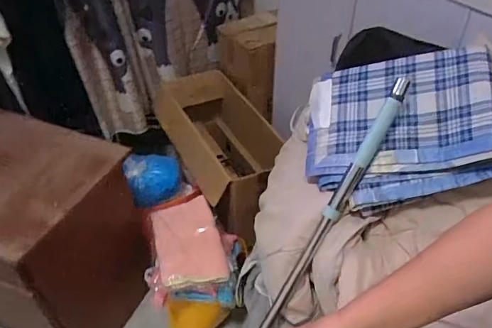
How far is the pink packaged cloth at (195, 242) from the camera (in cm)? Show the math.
Edge pixels: (174, 205), (200, 284)
Real size ≈ 25.0 cm
Size in pixels = √((200 - 174)² + (284 - 205)²) = 83 px
Focal length ≈ 430 px
Depth = focal length × real size / size in pixels = 430 × 25.0 / 83 = 129.5 cm
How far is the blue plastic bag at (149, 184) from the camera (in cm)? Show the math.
Edge pixels: (124, 176), (182, 176)
Real size ≈ 19.3 cm
Size in pixels = 182 - 124 = 58 px
Depth = focal length × real size / size in pixels = 430 × 19.3 / 58 = 143.1 cm
